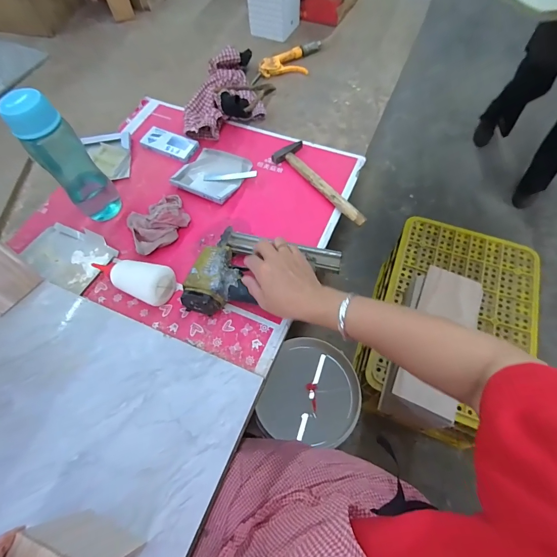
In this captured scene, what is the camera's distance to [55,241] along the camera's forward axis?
2.036ft

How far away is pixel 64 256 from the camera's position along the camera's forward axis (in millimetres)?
612

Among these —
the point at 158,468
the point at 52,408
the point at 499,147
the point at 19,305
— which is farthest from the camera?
the point at 499,147

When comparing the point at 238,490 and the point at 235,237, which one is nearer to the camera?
the point at 238,490

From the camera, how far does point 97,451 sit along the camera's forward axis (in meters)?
0.447

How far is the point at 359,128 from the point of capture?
0.743 metres

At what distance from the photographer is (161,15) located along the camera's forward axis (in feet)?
3.306

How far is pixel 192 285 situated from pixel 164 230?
17.6 centimetres

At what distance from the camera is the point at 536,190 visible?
1.390m

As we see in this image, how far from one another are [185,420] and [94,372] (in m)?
0.160

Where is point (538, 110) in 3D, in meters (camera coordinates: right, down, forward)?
(1.057, -0.683, 1.322)

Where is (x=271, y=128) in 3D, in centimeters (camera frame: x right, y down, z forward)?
(-1.7, -35.4, 76.8)

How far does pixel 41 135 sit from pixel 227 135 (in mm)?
364

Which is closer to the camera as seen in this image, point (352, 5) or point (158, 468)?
point (158, 468)

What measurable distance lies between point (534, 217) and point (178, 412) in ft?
5.433

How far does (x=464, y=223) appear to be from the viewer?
1504 millimetres

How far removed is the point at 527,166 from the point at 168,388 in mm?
1778

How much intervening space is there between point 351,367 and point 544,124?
1.343 m

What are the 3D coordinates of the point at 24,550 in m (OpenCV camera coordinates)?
(-0.234, 0.249, 0.299)

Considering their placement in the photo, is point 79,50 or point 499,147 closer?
point 79,50

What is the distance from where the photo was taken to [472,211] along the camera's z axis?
150.0 centimetres

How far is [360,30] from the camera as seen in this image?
95.4 cm

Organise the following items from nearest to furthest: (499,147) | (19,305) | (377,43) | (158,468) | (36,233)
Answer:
1. (158,468)
2. (19,305)
3. (36,233)
4. (377,43)
5. (499,147)
